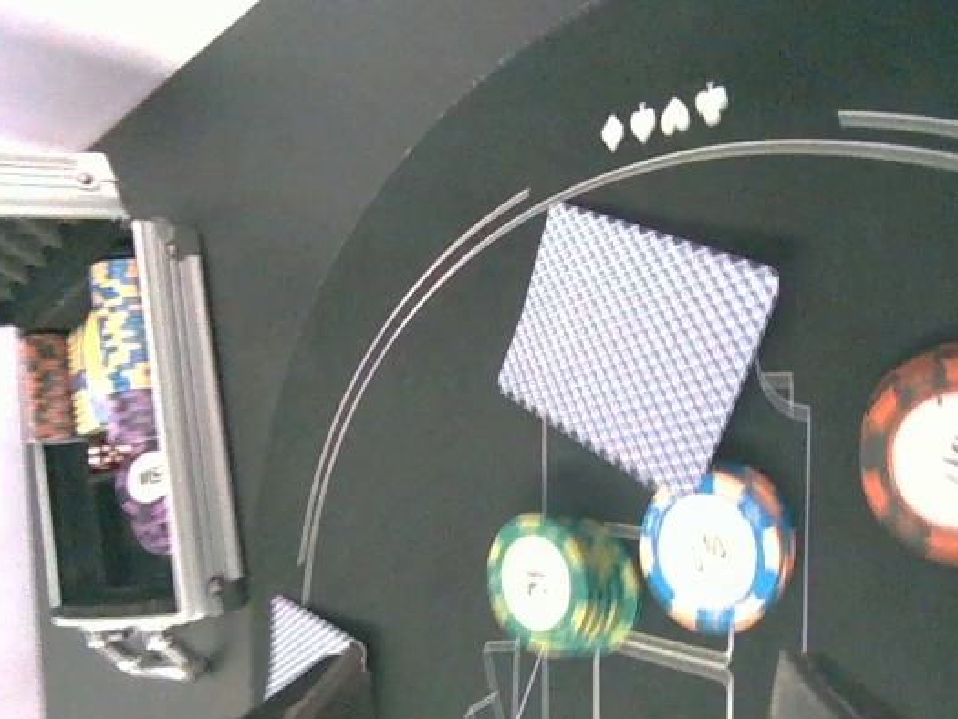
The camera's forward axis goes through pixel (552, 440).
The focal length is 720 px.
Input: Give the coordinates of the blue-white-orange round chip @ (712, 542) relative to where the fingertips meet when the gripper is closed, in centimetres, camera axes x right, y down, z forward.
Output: (3.8, -0.7, 8.9)
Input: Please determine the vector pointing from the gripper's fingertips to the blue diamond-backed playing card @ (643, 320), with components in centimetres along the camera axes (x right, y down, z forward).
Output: (2.3, -6.7, 10.5)
